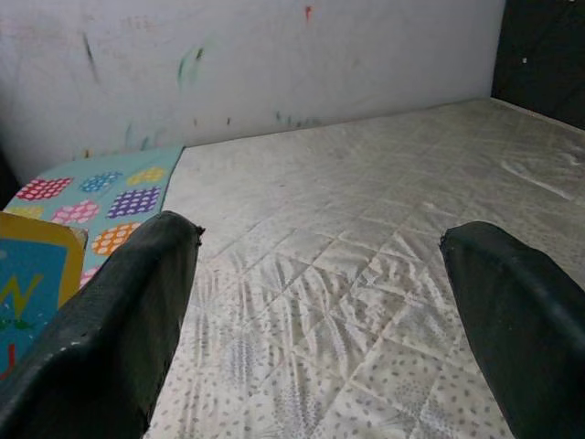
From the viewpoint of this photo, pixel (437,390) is 46.9 centimeters away.
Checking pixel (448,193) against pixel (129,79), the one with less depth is pixel (448,193).
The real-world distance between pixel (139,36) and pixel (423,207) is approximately 100.3 centimeters.
